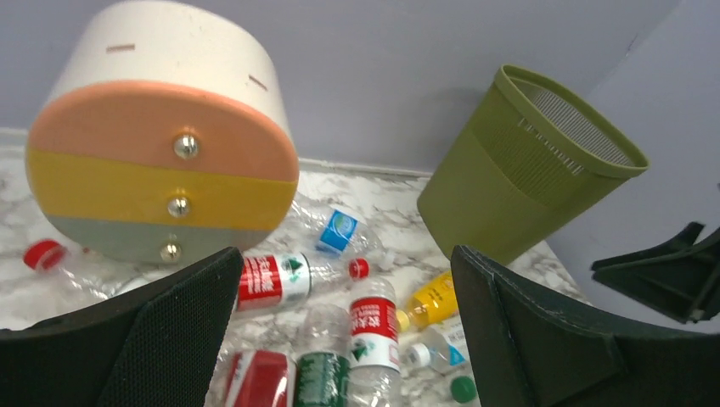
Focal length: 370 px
> If the picture were gradually cropped from its right side, which of the blue-capped bottle at <343, 237> or the red cap at <43, 256> would survive longer?
The red cap.
> In the camera image, which way does the gripper travel when it goes straight from the red cap at <43, 256> over to the blue-capped bottle at <343, 237>: left or right?
Right.
